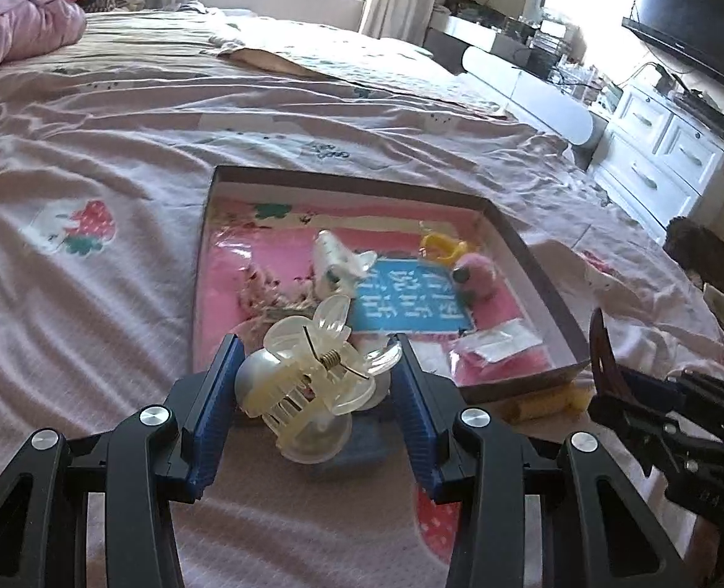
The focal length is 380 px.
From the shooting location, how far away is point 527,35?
5.985 ft

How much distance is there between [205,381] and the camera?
0.089m

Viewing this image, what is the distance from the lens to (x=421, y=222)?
39.4 centimetres

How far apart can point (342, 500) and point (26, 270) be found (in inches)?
10.61

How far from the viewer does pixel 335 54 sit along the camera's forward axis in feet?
3.121

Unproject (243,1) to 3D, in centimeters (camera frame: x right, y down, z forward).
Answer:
(-76.6, -202.7, 198.0)

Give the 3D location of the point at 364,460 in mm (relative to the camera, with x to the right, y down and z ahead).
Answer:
(3, 88, 188)

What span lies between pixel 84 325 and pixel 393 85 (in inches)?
33.50

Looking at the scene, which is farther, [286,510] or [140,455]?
[286,510]

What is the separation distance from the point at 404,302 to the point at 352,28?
2.798 m

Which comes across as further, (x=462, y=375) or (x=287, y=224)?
(x=287, y=224)

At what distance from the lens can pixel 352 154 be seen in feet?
1.527

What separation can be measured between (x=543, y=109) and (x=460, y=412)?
191.3 cm

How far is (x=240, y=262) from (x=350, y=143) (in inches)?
11.12

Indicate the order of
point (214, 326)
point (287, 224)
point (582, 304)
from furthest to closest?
point (582, 304) → point (287, 224) → point (214, 326)

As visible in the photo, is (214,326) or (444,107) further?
(444,107)

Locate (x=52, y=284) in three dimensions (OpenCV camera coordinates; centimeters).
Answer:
(-21.5, 0.0, 20.2)

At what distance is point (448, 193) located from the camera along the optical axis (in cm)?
39.7

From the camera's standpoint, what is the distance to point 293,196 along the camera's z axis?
1.151 ft

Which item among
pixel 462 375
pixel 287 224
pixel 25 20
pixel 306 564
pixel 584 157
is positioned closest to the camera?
pixel 306 564

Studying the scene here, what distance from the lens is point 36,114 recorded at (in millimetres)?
342

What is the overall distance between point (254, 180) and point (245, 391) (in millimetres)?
274

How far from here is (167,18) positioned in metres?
1.028
